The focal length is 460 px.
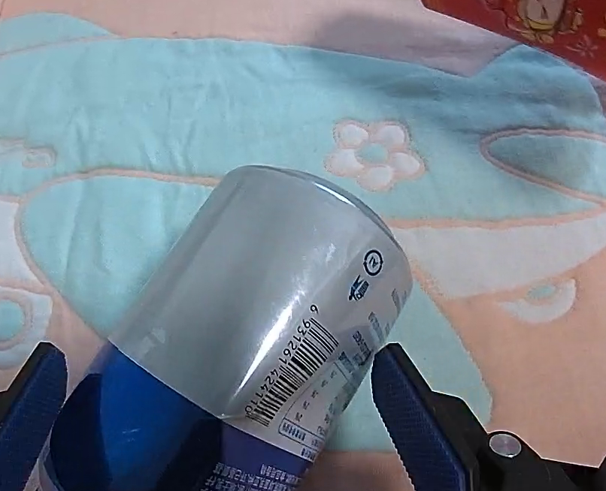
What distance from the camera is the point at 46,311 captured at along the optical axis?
6.38 inches

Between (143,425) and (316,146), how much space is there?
136mm

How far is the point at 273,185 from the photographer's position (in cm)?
11.4

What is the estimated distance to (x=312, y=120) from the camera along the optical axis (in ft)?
0.651

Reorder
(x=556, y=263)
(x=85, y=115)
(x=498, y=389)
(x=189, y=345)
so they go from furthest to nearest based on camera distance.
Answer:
(x=85, y=115) → (x=556, y=263) → (x=498, y=389) → (x=189, y=345)

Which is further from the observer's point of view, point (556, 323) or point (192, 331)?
point (556, 323)

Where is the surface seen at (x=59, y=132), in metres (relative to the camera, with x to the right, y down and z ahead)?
(-0.118, -0.056, 0.201)

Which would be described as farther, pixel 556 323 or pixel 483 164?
pixel 483 164

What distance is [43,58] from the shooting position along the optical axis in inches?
8.96

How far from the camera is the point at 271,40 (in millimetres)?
221

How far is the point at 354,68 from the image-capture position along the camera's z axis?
0.693ft

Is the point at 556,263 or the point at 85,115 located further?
the point at 85,115

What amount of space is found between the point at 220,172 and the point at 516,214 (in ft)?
0.410

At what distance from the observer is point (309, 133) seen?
0.196 m

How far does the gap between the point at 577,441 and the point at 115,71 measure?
0.270 metres

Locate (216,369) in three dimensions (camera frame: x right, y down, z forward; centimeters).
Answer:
(-1.8, 2.7, 9.6)

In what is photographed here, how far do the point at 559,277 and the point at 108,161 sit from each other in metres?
0.198

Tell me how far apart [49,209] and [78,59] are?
0.329 ft

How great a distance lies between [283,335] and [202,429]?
2.7 centimetres

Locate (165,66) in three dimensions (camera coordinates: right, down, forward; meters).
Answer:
(-0.068, -0.092, 0.217)

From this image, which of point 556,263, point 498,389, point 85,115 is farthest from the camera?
point 85,115

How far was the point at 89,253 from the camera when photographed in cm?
17.3

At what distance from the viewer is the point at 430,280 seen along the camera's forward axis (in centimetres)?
16.7
